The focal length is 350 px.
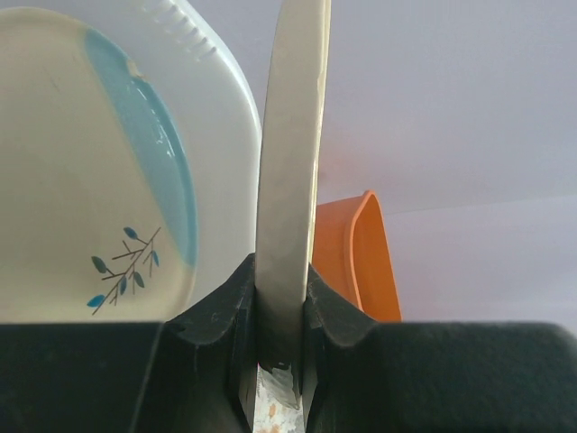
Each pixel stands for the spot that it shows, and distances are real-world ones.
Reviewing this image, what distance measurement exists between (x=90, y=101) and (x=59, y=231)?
0.270 ft

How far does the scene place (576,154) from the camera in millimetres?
642

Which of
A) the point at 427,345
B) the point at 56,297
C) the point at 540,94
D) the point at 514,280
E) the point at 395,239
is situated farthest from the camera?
the point at 395,239

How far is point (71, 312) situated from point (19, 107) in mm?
101

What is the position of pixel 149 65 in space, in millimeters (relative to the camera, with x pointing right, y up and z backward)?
(-112, 130, -297)

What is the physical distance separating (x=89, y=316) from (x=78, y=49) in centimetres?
15.2

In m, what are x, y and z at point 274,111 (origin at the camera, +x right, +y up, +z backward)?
(-0.002, 0.028, -0.093)

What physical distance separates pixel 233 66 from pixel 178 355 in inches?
12.40

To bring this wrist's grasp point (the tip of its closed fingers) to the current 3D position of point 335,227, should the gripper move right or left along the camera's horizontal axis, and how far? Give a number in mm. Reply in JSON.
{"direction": "right", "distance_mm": 85}

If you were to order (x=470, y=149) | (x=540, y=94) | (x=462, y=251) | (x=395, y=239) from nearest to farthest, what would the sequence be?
(x=540, y=94) → (x=470, y=149) → (x=462, y=251) → (x=395, y=239)

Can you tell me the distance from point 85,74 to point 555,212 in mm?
941

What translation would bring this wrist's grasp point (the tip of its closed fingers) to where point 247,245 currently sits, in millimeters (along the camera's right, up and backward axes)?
(-30, -6, -174)

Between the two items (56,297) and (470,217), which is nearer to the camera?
(56,297)

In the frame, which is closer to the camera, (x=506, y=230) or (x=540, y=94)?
(x=540, y=94)

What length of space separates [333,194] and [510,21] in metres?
0.51

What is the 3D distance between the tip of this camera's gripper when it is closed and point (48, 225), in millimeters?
115

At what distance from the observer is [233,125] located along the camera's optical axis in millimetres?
340

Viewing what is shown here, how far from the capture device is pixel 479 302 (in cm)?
81.3

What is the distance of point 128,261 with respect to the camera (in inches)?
8.91

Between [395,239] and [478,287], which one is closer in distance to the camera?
[478,287]

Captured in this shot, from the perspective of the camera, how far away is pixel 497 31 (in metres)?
0.38

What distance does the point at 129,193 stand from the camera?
235mm

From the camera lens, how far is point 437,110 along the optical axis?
0.52m

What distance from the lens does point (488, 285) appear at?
813mm

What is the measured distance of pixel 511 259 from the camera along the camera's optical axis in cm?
80.6

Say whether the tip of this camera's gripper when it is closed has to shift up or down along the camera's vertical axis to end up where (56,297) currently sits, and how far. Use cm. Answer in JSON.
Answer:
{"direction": "down", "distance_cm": 2.0}

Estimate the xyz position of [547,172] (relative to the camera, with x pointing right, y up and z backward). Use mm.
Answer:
(541, 96, -709)
